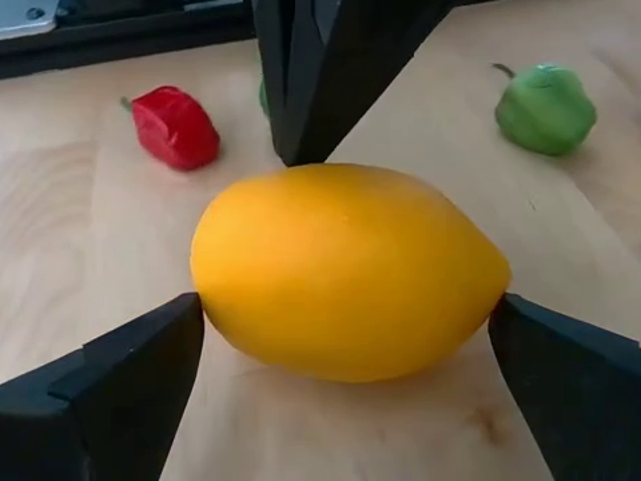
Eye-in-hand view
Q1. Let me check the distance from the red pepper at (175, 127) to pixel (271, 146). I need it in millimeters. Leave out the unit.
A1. 38

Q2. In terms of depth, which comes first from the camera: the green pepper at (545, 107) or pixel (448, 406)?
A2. pixel (448, 406)

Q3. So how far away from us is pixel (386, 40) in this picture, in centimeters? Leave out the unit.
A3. 8.8

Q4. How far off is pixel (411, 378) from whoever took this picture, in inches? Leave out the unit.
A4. 4.6

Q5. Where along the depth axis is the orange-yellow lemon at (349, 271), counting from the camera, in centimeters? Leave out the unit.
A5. 8.3

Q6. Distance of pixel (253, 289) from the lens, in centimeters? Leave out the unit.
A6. 8.8

